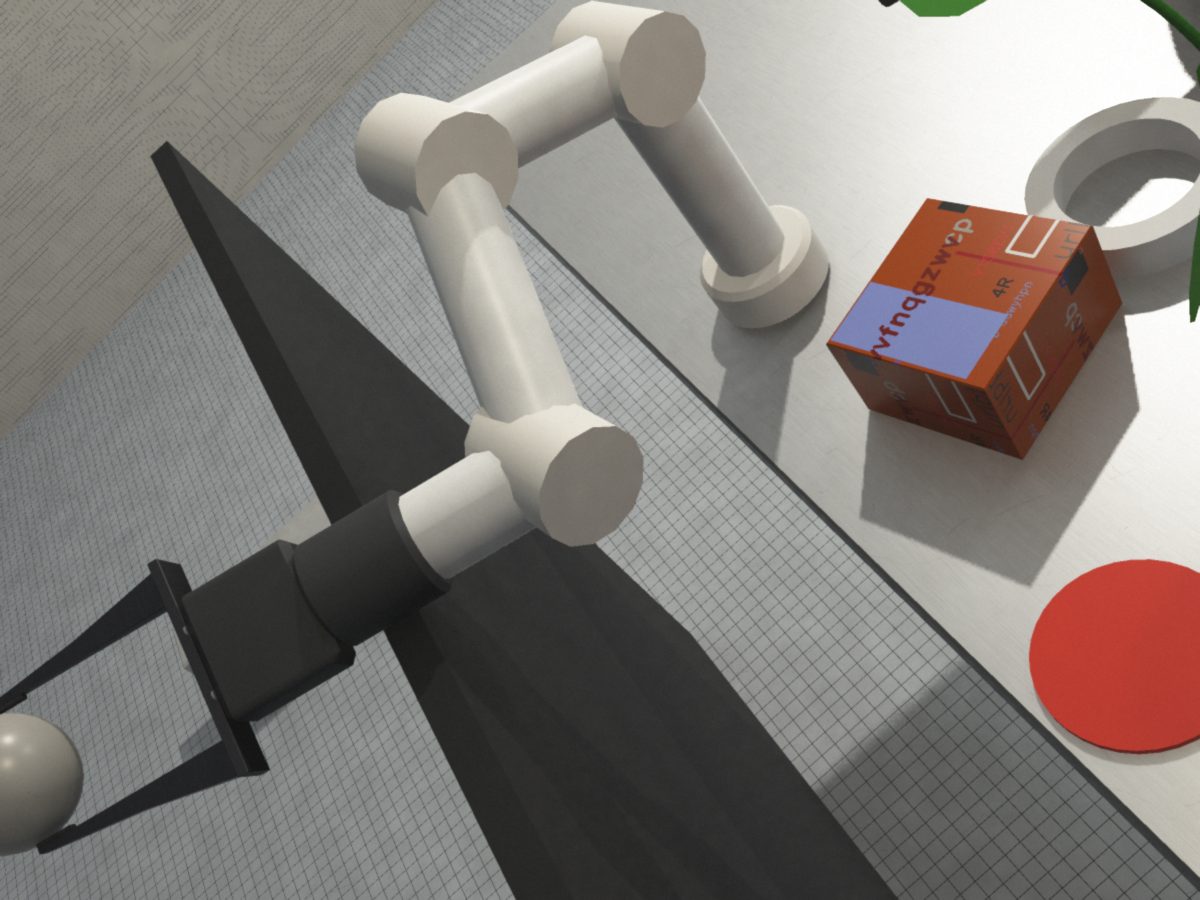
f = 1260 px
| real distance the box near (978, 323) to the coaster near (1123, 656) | 172 millimetres |
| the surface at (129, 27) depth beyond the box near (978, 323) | 2349 millimetres |
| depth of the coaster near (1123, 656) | 549 millimetres |
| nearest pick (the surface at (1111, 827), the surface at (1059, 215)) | the surface at (1059, 215) |
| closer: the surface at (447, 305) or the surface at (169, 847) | the surface at (447, 305) |
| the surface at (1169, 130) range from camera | 681 millimetres |
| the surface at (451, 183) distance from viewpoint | 598 millimetres |
